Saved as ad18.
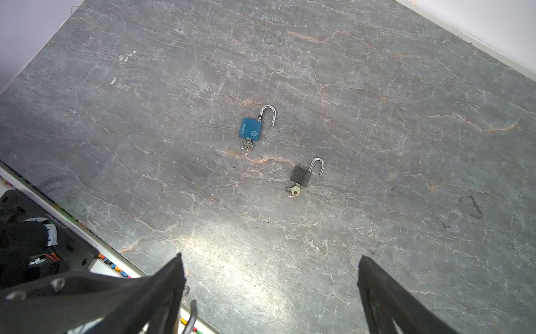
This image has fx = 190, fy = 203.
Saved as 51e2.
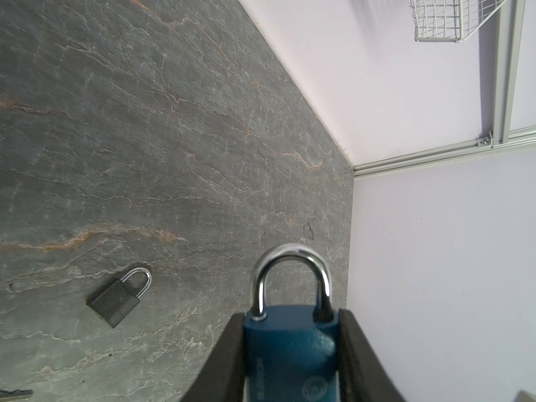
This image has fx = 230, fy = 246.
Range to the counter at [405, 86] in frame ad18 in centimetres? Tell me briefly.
Looks like 38.1 centimeters.
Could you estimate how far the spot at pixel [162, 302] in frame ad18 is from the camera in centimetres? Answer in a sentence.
The spot at pixel [162, 302] in frame ad18 sits about 8.3 centimeters away.
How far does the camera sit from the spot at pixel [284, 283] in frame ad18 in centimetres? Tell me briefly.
32.2 centimeters.
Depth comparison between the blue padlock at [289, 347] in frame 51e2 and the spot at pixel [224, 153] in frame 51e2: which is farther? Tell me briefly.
the spot at pixel [224, 153] in frame 51e2
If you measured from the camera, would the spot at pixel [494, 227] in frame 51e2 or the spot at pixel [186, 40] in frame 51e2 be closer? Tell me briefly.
The spot at pixel [186, 40] in frame 51e2, I think.
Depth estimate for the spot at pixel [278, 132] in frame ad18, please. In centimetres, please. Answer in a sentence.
The camera is 36.3 centimeters from the spot at pixel [278, 132] in frame ad18.
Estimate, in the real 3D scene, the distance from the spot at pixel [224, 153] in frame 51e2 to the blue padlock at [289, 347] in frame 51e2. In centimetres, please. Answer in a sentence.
The distance is about 30.5 centimeters.
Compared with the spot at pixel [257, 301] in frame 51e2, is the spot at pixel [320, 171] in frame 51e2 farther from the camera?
yes
